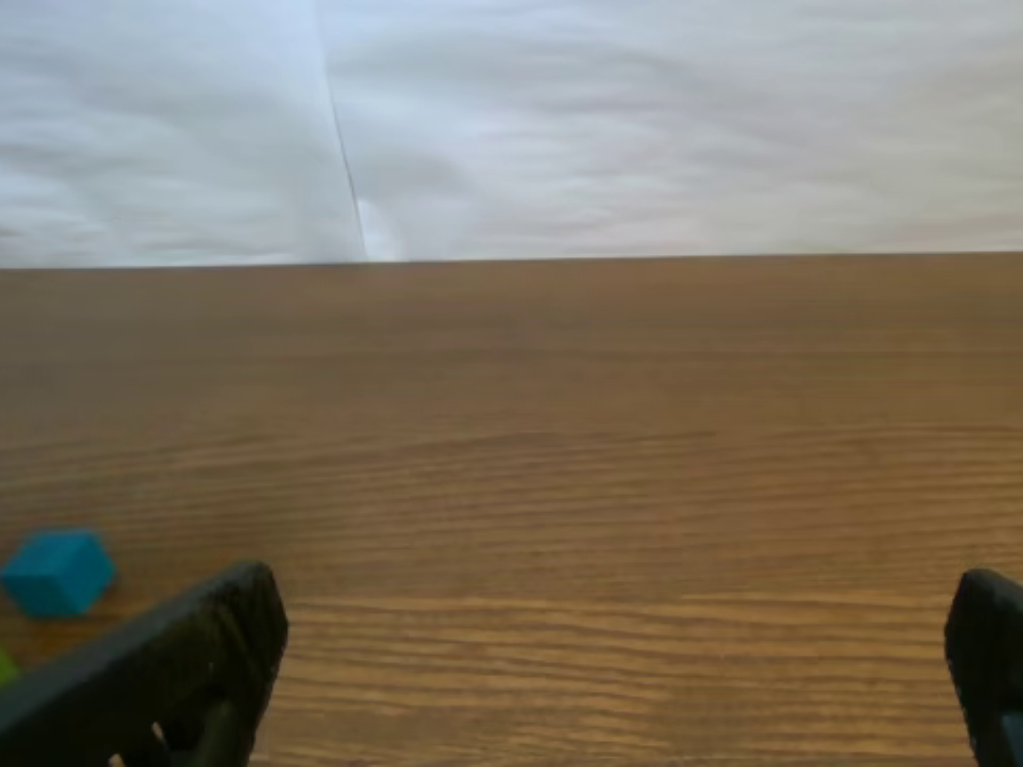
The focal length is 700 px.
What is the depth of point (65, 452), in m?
0.412
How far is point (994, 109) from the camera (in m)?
0.549
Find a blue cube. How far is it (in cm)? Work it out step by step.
Position in the image: (58, 574)
Edges: (26, 540), (92, 606)
Span in pixels = √((92 - 26)² + (606 - 540)²) = 93 px
Physical span ≈ 4.3 cm
Distance = focal length × physical span / span in pixels = 700 × 4.3 / 93 = 32.4 cm
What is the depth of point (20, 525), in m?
0.360
